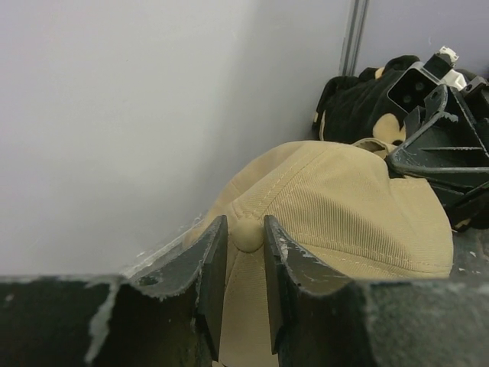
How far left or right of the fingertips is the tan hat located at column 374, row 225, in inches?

2.7 inches to the right

